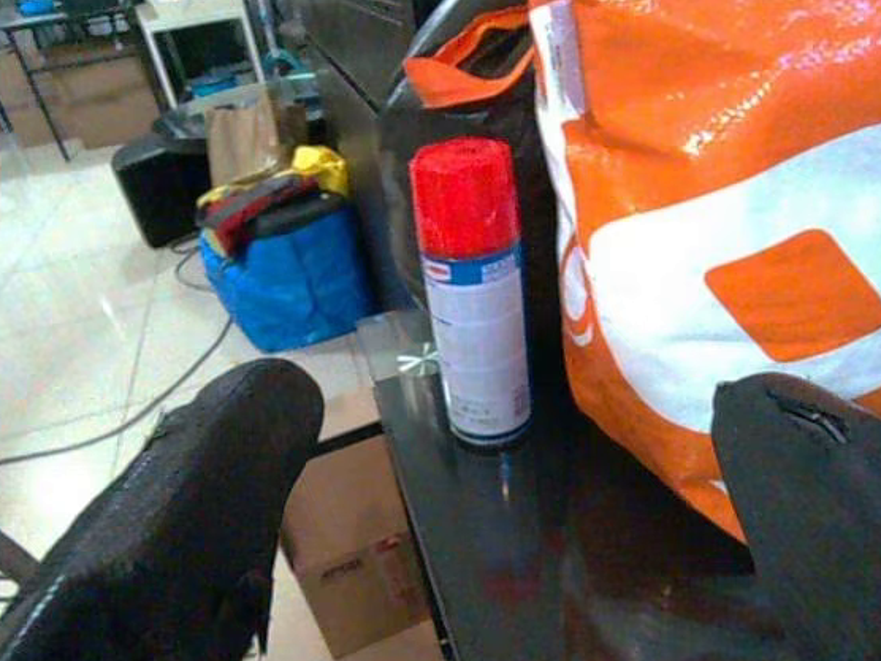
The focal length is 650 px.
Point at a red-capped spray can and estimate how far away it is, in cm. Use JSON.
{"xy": [471, 294], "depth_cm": 37.2}
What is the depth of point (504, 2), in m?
0.371
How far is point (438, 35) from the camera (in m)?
0.392
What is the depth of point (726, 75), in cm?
23.4
